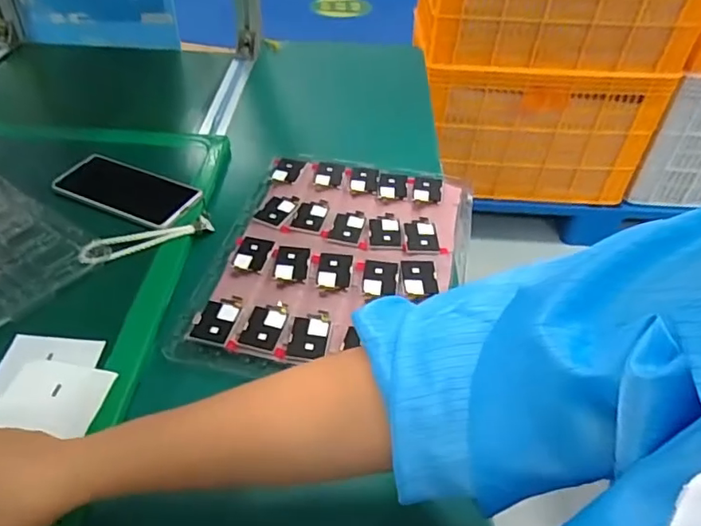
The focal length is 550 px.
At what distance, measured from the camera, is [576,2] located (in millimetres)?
1325

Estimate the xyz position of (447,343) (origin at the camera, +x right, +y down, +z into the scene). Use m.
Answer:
(0.051, 0.043, 0.293)

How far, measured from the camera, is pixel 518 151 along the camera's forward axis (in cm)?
152.0

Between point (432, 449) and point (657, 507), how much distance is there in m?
0.109

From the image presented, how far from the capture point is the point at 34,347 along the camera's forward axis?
0.455 meters

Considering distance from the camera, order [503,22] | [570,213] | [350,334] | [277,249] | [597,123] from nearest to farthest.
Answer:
[350,334]
[277,249]
[503,22]
[597,123]
[570,213]

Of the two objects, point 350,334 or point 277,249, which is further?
point 277,249

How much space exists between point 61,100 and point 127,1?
10.62 inches

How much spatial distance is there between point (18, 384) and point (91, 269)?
5.10 inches

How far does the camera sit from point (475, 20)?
1330mm

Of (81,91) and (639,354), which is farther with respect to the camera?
(81,91)

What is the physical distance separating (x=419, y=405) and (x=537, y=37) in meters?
1.311

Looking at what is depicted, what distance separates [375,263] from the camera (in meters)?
0.562

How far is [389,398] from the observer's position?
0.300 metres

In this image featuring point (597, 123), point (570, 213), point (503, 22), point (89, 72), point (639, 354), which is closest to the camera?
point (639, 354)

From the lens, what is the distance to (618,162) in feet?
5.125

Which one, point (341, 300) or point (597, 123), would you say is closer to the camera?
point (341, 300)

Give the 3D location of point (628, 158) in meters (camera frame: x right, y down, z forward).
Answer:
(0.759, -0.287, 1.554)

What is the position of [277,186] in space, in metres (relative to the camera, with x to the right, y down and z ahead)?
(-0.087, -0.090, 0.646)

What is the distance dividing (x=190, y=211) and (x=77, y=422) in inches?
10.14

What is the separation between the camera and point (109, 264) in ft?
1.749

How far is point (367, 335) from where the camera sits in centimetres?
32.1

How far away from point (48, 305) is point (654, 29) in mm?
1448
